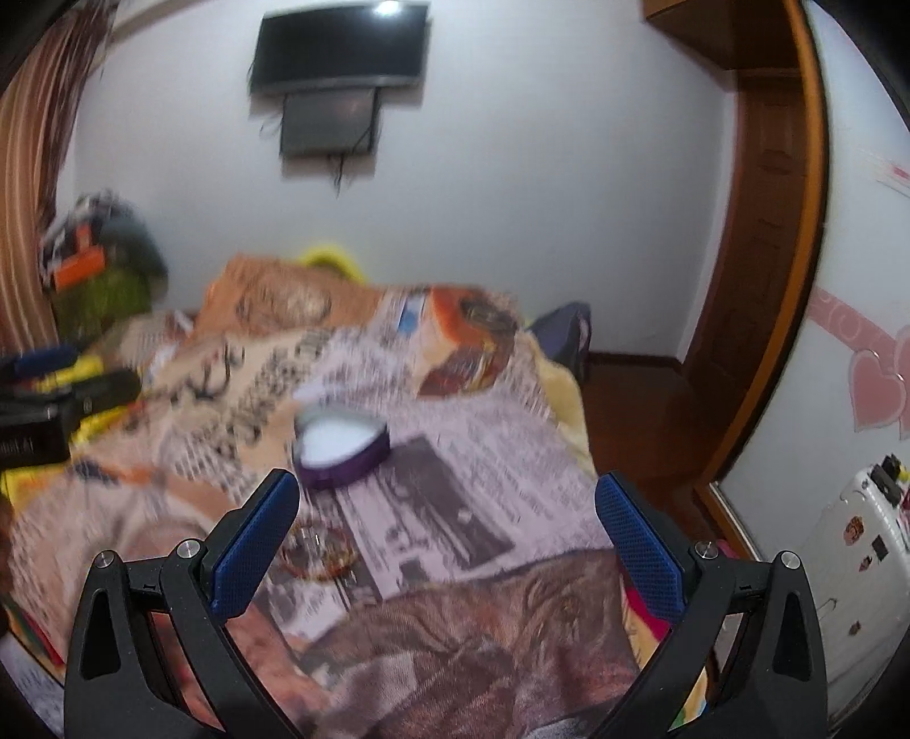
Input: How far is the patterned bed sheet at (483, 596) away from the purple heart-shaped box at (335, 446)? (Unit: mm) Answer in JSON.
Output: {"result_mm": 199}
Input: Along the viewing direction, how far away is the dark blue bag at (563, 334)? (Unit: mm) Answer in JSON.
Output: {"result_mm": 1469}
